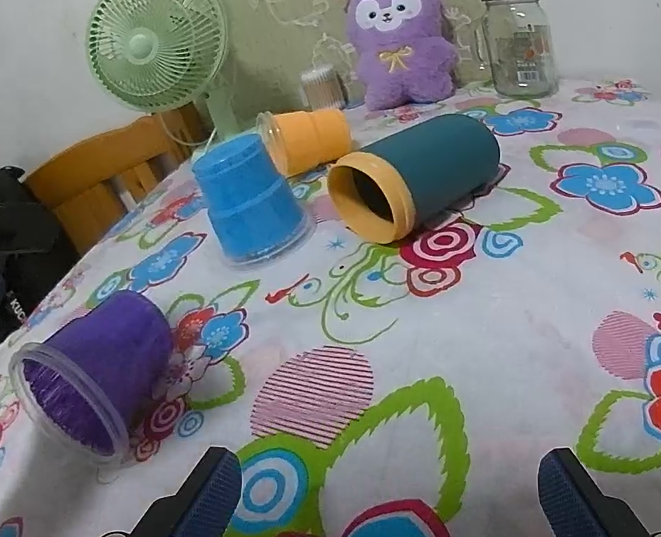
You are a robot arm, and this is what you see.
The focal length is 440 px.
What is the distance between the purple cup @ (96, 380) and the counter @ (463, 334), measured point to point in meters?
0.170
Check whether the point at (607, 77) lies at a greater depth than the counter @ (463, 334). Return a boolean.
True
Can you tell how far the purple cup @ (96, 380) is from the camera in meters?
0.177
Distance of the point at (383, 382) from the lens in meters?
0.181
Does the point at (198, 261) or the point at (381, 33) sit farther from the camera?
point at (381, 33)
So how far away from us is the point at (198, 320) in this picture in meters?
0.276
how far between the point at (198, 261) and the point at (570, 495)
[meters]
0.327
